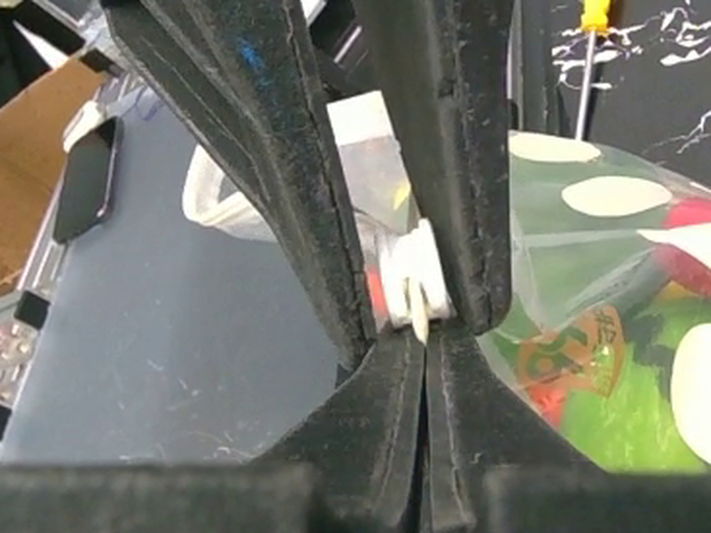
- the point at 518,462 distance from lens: 8.1cm
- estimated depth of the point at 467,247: 12.0cm
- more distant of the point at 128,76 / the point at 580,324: the point at 128,76
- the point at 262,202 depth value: 13.1cm
